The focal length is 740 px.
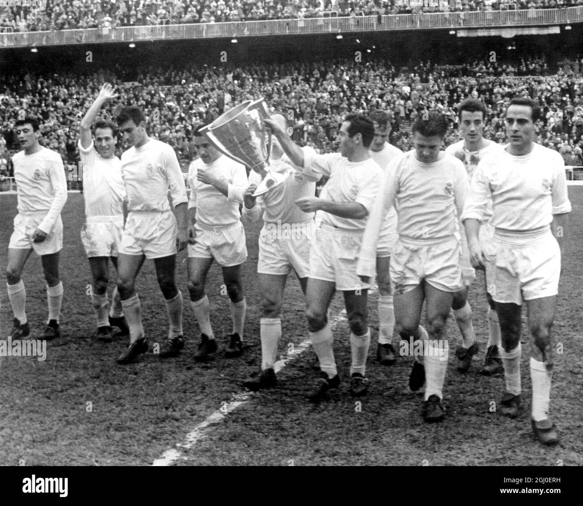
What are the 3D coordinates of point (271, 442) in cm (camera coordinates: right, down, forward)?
(-13, 117, 453)

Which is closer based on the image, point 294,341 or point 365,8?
point 294,341

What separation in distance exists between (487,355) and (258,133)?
2.70m

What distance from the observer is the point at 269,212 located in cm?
591

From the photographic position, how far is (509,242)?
475 centimetres

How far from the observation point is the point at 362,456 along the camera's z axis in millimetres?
4320

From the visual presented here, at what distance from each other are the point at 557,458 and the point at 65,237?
470 inches

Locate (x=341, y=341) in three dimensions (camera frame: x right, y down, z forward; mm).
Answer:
(477, 840, 7012)

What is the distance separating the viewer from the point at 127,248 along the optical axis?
645 cm

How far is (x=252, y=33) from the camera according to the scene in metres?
38.0

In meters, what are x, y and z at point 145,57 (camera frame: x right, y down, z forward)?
(-7.90, -10.56, 39.69)

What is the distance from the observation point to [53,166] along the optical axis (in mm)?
7227

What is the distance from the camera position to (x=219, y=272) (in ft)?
36.0

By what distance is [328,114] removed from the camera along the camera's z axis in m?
31.8

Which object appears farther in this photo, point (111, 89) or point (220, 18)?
point (220, 18)

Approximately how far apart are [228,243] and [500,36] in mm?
34422

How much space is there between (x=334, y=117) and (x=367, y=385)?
2606 cm

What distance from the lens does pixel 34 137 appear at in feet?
24.1

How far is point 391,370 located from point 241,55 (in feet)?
116

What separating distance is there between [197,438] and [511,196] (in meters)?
2.51

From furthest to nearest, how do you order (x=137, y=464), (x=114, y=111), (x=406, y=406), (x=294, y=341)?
1. (x=114, y=111)
2. (x=294, y=341)
3. (x=406, y=406)
4. (x=137, y=464)

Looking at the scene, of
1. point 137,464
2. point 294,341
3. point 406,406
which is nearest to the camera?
point 137,464

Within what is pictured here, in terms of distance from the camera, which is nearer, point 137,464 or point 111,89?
point 137,464
